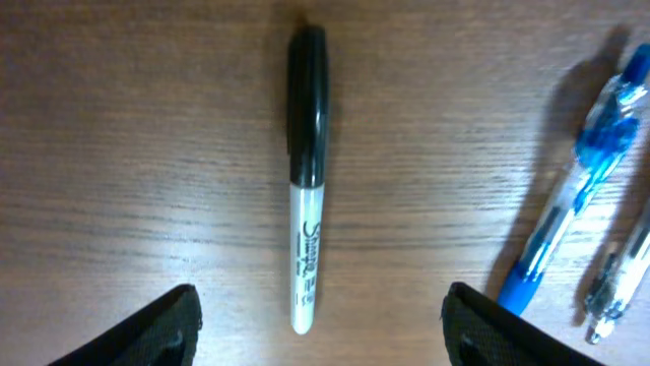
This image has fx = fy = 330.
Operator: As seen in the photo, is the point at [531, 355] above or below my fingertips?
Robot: Below
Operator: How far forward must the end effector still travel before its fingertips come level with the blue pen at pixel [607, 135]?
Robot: 3 cm
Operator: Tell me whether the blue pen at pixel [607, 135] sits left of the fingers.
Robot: Nope
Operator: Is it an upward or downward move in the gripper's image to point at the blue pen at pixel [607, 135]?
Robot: Up
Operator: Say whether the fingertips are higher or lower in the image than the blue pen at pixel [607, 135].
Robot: Lower
